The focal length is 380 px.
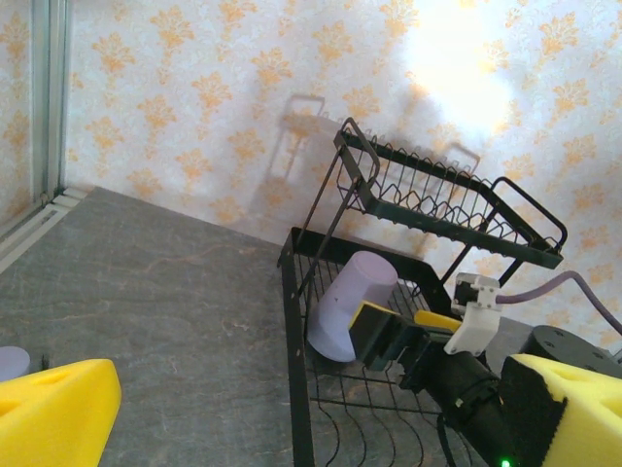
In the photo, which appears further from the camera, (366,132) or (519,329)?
(519,329)

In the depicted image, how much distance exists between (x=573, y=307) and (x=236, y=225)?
0.703m

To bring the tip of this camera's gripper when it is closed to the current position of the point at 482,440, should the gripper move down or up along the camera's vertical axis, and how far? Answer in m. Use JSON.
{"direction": "down", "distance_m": 0.132}

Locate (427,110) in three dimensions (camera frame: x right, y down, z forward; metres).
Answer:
(0.183, -0.188, 0.578)

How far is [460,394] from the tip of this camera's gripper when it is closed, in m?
0.291

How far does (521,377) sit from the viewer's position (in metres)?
0.084

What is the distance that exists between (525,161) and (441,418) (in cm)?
44.1

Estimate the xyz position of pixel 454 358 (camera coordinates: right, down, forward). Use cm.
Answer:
(13.8, 11.5, 35.4)

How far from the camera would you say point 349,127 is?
1.895ft

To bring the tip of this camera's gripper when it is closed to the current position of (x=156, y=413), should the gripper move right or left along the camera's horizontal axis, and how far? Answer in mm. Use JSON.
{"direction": "left", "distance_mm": 152}

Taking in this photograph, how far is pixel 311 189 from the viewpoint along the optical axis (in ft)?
2.132

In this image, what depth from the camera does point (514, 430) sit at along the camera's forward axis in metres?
0.088

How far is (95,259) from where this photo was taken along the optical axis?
0.516 meters

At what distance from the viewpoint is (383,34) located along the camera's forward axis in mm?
524

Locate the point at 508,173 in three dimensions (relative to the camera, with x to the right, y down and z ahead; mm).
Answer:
(336, -101, 631)

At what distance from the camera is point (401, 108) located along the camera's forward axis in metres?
0.577

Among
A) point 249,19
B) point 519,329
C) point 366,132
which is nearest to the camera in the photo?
point 249,19

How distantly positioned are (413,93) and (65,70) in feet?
1.661

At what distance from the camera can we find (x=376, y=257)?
0.475 m

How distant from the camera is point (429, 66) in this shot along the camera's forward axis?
545 millimetres

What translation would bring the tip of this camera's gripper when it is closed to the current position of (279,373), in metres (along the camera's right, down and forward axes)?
(-0.035, 0.138, 0.384)

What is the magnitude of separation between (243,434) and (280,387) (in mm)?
75

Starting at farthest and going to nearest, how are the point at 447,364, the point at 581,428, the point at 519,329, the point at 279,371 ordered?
the point at 519,329 > the point at 279,371 > the point at 447,364 > the point at 581,428

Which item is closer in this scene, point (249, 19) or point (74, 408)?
point (74, 408)

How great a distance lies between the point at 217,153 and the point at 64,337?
1.112ft

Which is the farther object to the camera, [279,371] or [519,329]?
[519,329]

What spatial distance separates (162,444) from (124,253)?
0.279m
